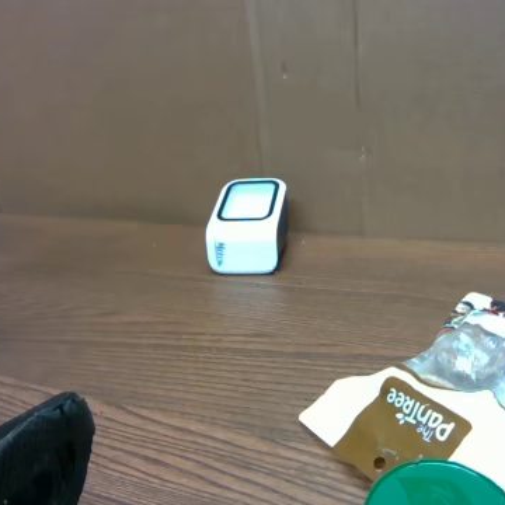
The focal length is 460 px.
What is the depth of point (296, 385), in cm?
37.7
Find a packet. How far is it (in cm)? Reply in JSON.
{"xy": [439, 408], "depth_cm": 29.3}
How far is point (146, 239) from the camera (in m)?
0.703
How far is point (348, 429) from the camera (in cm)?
30.8
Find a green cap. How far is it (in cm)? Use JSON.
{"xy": [427, 481], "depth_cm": 19.1}
